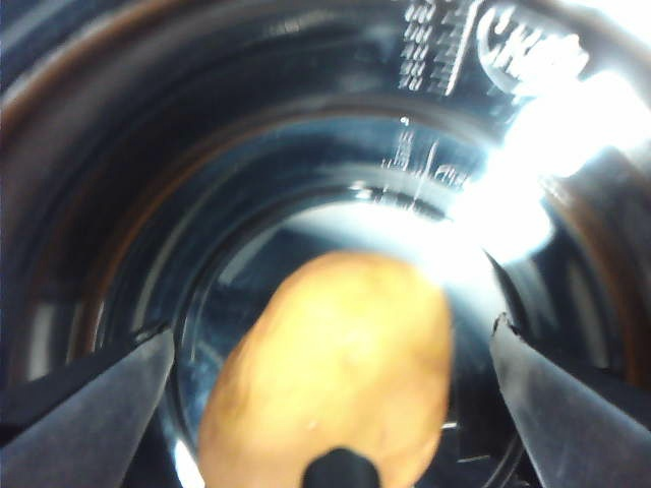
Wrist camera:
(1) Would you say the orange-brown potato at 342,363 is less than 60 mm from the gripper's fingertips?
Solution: Yes
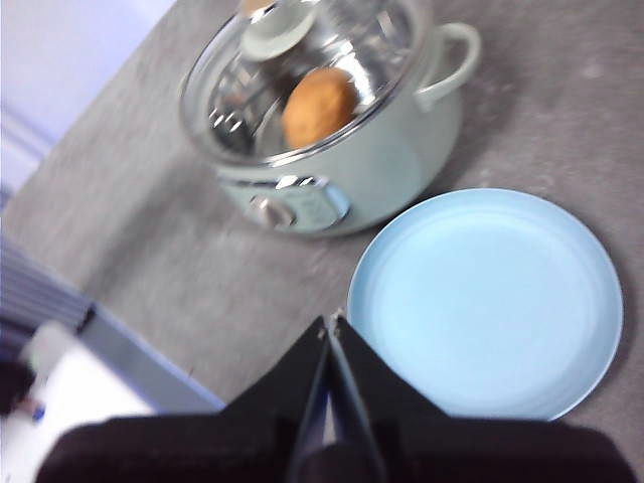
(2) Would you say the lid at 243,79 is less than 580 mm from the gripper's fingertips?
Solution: Yes
